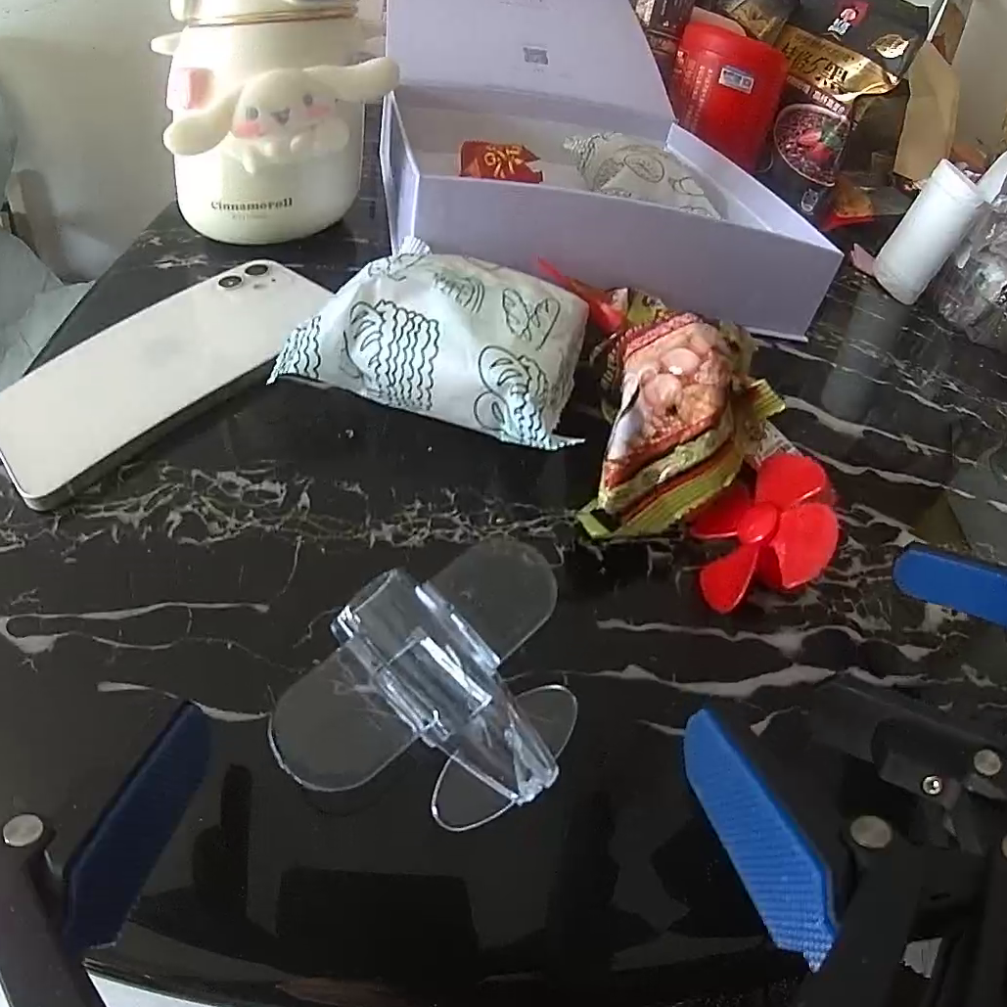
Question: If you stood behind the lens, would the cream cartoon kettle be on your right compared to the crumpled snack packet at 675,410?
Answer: no

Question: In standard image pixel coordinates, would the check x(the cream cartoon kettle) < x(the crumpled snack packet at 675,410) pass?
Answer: yes

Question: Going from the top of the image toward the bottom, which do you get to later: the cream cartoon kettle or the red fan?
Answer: the red fan

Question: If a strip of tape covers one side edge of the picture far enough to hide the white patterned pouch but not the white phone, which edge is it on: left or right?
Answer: right

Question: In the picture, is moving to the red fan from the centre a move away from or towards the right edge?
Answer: towards

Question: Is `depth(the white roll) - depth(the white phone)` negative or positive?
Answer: positive

